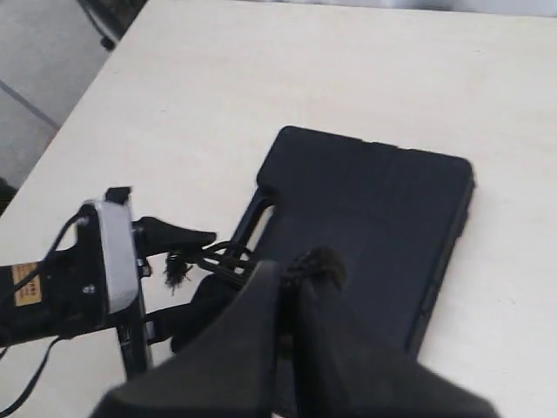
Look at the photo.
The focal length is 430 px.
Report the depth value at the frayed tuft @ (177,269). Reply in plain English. 385mm from the camera.
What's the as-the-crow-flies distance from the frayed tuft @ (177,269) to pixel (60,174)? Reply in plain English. The distance is about 408mm.
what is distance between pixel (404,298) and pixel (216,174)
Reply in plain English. ~305mm
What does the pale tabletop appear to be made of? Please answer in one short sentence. The tabletop appears to be made of wood.
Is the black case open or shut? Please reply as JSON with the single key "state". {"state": "shut"}
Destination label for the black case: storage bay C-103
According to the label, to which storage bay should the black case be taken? Storage bay C-103
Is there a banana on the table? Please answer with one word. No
